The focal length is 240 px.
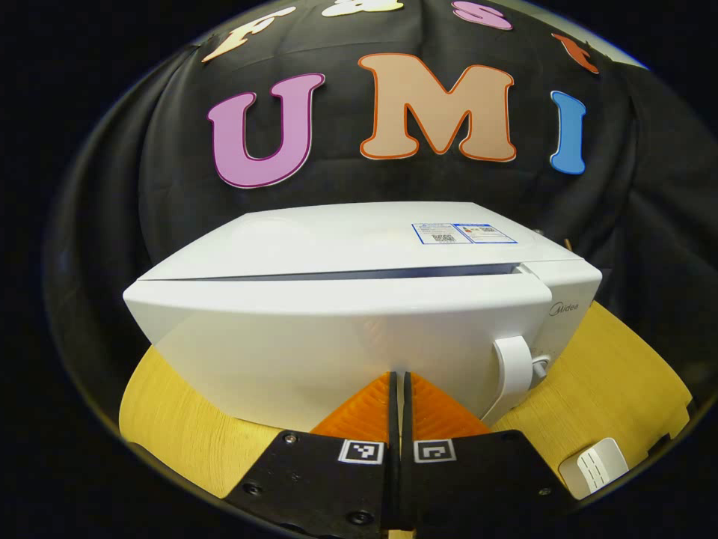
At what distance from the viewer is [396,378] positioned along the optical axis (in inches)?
4.96

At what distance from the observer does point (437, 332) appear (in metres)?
0.116

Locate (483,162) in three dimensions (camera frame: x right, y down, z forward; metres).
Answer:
(0.251, -0.263, 0.408)

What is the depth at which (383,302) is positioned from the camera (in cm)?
11.3

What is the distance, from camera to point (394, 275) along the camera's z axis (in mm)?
135

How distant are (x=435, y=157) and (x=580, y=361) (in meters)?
0.518

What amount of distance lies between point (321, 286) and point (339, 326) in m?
0.026

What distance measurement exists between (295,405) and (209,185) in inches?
22.09

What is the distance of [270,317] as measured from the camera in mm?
118

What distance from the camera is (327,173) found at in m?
0.448

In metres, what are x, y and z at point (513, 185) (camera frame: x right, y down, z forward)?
(0.336, -0.222, 0.424)

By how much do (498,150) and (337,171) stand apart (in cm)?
34.6

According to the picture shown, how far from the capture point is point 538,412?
19.2 cm

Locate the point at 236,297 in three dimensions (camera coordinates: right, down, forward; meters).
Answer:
(-0.072, 0.018, 0.125)

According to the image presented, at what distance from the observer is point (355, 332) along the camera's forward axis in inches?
4.69

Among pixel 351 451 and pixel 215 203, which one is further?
pixel 215 203

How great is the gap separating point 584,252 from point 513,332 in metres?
0.696

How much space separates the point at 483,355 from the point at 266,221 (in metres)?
0.276

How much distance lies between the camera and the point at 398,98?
1.165 feet

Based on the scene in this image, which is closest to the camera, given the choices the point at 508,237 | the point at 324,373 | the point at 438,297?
the point at 438,297

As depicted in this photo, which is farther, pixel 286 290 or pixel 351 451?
pixel 286 290

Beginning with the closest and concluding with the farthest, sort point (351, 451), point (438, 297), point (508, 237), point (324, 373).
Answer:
1. point (351, 451)
2. point (438, 297)
3. point (324, 373)
4. point (508, 237)
